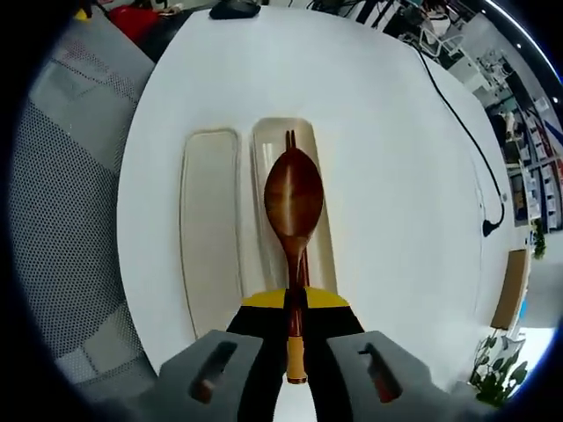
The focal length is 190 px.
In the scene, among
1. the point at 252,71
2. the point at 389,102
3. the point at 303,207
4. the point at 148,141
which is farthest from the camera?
the point at 389,102

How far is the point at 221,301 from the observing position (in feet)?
0.440

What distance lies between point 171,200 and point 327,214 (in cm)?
14.0

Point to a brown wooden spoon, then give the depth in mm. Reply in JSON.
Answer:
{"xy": [293, 195], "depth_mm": 121}

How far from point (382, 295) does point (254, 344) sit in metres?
0.159

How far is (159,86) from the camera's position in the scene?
0.154 metres

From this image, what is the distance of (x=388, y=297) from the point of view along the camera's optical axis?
0.163m

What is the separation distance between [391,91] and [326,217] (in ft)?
0.780

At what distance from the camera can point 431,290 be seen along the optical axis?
177mm

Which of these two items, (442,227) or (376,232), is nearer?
(376,232)

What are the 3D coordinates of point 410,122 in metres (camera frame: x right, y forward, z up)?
(0.181, 0.216, 0.127)

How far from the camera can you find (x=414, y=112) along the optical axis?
22.5cm

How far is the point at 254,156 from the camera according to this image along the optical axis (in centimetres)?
16.0

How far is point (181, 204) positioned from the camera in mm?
141

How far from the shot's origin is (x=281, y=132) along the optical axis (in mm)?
168

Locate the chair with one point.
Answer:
[62,176]

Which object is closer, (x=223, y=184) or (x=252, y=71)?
(x=223, y=184)

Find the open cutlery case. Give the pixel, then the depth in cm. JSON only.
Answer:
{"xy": [264, 158], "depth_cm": 16.1}

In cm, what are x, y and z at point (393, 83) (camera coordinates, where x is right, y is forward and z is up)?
(17.8, 22.9, 21.2)

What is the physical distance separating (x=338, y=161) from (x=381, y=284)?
0.134 metres
